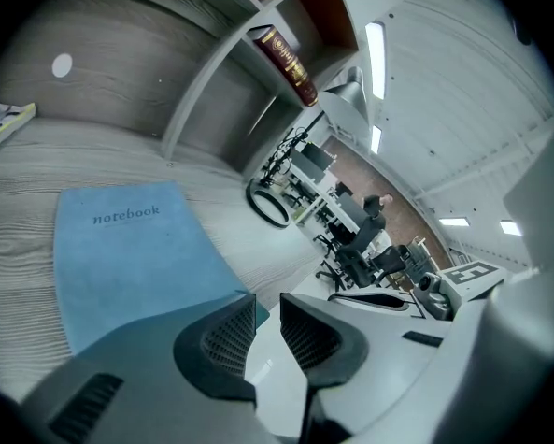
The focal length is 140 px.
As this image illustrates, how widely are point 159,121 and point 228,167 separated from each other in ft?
0.78

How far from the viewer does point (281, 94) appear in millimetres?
324

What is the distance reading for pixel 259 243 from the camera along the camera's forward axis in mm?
249

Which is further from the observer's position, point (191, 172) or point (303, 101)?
point (303, 101)

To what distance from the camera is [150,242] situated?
0.12 meters

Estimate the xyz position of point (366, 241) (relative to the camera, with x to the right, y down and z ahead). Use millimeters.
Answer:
(1134, 245, 1620)

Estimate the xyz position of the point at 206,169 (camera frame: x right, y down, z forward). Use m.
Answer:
(-0.173, -0.132, 0.316)

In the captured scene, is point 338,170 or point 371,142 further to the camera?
point 338,170

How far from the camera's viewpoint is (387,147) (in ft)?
10.03

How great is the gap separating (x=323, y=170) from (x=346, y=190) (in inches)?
87.78

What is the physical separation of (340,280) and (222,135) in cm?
197.8

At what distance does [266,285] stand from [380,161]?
5.15m

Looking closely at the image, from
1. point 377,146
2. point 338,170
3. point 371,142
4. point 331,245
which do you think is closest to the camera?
point 331,245

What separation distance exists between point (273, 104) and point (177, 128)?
32.8cm

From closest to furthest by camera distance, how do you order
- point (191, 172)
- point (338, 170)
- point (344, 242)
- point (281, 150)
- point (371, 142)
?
point (191, 172) < point (281, 150) < point (344, 242) < point (371, 142) < point (338, 170)

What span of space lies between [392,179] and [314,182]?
324.4 cm

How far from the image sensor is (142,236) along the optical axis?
0.12 meters

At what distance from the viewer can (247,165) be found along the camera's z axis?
0.45 metres

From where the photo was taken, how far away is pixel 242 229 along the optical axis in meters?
0.24

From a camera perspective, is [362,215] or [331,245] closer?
[362,215]

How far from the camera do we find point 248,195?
34.7 centimetres

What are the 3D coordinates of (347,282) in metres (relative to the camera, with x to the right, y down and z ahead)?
(1.042, 0.893, 1.884)

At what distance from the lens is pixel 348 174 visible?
4.14m
